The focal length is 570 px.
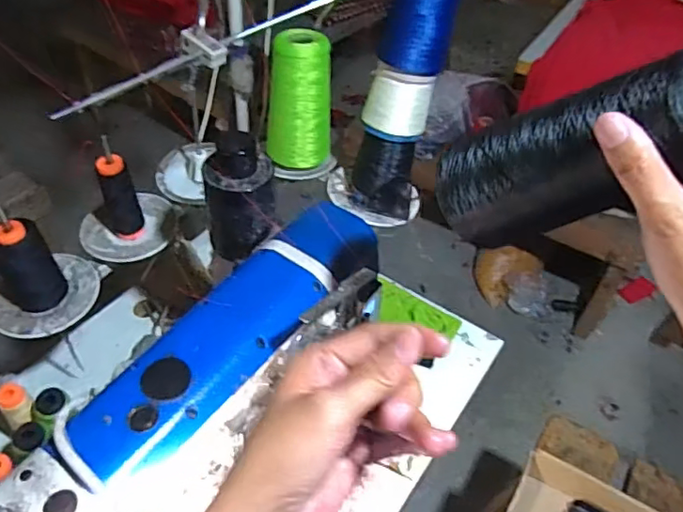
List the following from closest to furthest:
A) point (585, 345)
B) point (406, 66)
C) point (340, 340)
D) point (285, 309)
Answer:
1. point (340, 340)
2. point (285, 309)
3. point (406, 66)
4. point (585, 345)

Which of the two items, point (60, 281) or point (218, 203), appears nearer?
point (218, 203)

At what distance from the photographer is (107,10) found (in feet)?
6.989

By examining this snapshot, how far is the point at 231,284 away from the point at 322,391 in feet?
1.017

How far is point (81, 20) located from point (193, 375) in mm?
2208

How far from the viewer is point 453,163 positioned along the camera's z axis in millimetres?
378

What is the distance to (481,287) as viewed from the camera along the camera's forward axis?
1915mm

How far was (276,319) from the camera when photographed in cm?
53.3

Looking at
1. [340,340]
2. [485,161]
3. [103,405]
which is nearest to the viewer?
[340,340]

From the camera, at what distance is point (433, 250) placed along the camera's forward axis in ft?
6.485

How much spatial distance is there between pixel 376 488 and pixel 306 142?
464 millimetres

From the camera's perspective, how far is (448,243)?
2002 mm

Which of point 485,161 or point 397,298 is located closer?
point 485,161

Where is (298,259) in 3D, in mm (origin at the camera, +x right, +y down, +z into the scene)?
(-46, 4, 584)

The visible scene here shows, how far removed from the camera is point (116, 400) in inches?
18.12

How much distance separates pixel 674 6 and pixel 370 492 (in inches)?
60.68

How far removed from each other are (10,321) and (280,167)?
38.6 centimetres

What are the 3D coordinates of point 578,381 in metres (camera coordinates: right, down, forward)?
(0.670, 0.359, 1.684)

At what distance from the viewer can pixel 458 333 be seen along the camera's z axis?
2.998 ft

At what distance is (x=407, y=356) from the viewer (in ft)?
0.908

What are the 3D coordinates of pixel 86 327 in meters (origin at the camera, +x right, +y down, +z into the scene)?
(-0.408, 0.113, 0.890)

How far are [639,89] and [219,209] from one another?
403mm

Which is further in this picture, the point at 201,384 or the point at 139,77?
the point at 201,384
